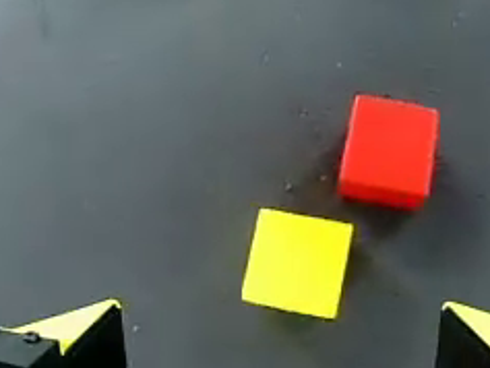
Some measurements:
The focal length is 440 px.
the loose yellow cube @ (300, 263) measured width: 0.03 metres.
